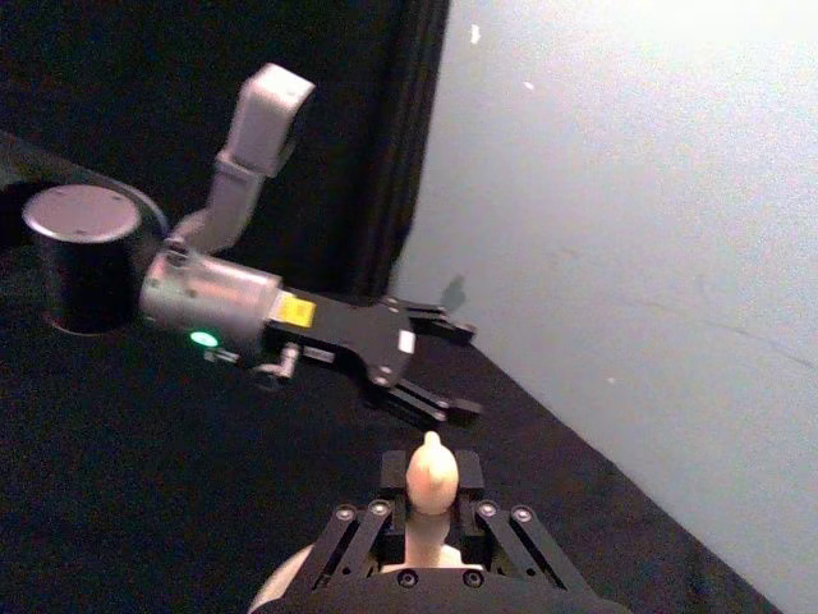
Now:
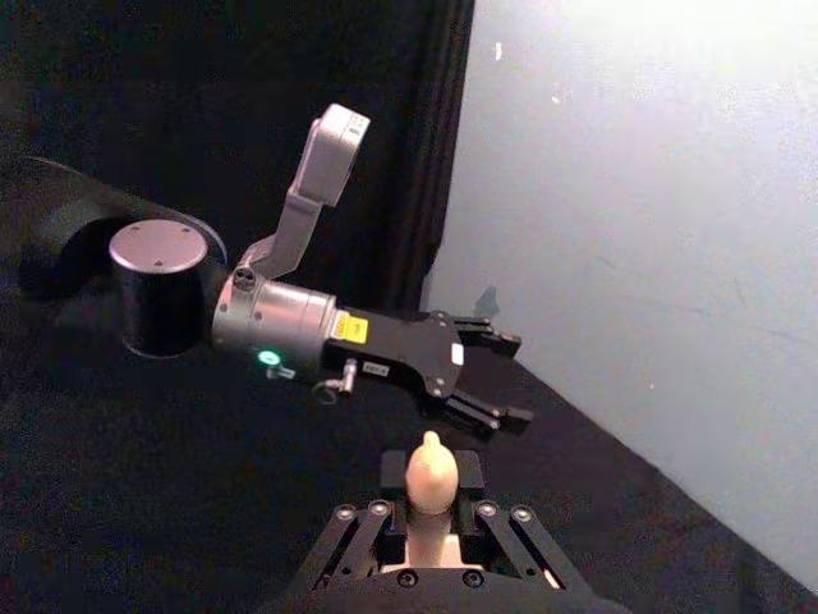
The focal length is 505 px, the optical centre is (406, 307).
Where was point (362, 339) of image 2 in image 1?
[306, 323]
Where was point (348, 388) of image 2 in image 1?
[286, 373]
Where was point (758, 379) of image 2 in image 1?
[715, 376]
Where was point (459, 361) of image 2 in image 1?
[408, 349]
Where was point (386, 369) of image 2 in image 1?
[330, 354]
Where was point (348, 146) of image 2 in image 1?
[286, 110]
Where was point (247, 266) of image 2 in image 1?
[180, 239]
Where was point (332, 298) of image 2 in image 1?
[274, 278]
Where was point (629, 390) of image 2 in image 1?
[589, 384]
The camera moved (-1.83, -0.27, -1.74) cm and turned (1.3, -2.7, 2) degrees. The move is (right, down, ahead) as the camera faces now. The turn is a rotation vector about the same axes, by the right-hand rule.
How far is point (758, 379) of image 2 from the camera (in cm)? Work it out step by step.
Match in image 1: (715, 376)
Lens distortion: small
With the camera's turn undone = (715, 376) rotated by (-1.3, 2.7, -2) degrees = (752, 378)
Parallax in x = 752 − 758 = -6 px, too small to triangulate
Depth by eye ≈ 44.1 cm
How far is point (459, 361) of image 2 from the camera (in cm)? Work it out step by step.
Match in image 1: (408, 349)
Lens distortion: small
With the camera's turn undone = (408, 349) rotated by (-1.3, 2.7, -2) degrees = (434, 360)
Parallax in x = 434 − 459 = -25 px
Pixels from centre = 434 − 406 = 28 px
Depth = (focal length × move right − pixels from centre × move ahead) / parallax = (505 × (-1.83) − 28 × (-1.74)) / (-25) = (-924.15 − (-48.72)) / (-25) = -875.43 / (-25) = 35.0 cm
